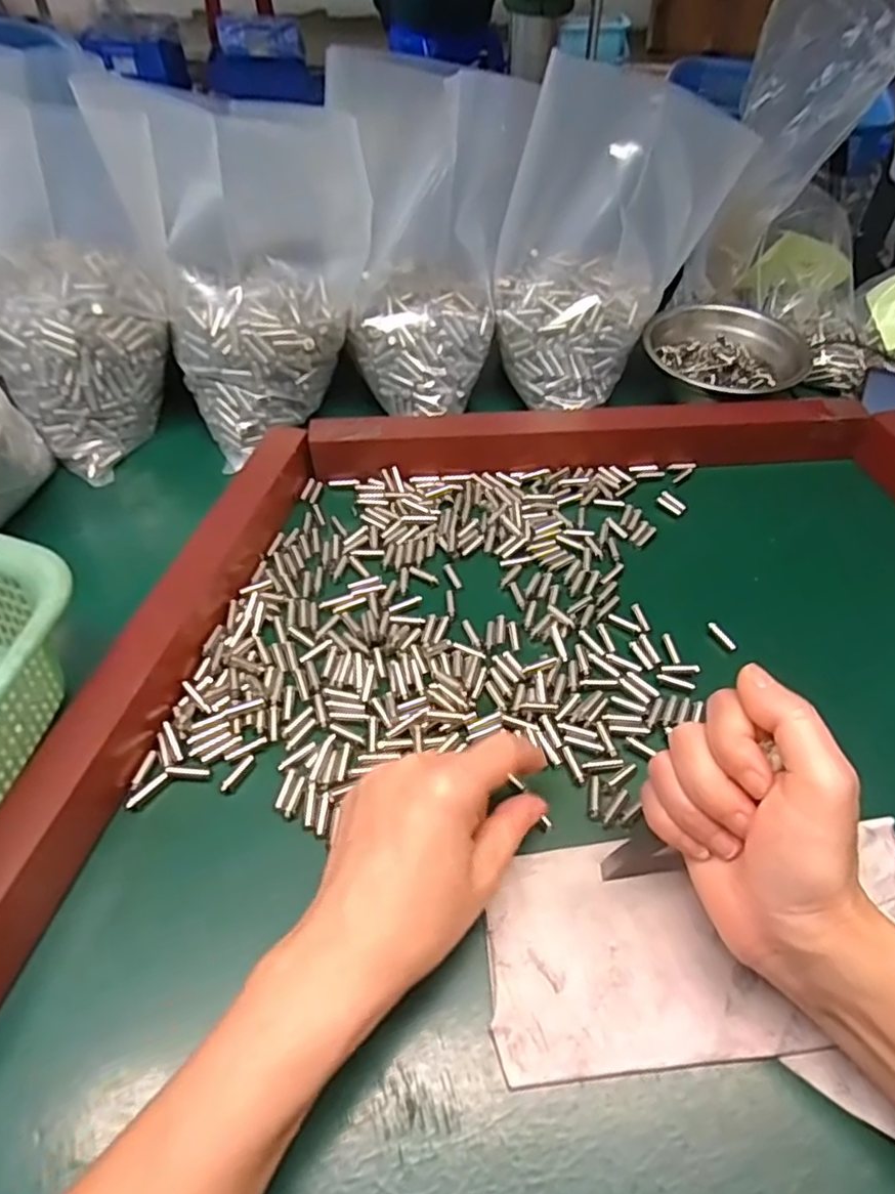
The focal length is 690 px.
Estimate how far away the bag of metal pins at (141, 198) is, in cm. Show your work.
Endpoints: (103, 69), (252, 450)
Actual span ≈ 28.1 cm
Span in pixels = √((252 - 103)² + (450 - 69)²) = 409 px
Distance = focal length × actual span / span in pixels = 690 × 28.1 / 409 = 47.4 cm
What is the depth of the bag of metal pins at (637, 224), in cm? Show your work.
Endpoints: (693, 95), (517, 395)
Actual span ≈ 25.9 cm
Span in pixels = √((693 - 517)² + (395 - 95)²) = 348 px
Distance = focal length × actual span / span in pixels = 690 × 25.9 / 348 = 51.4 cm
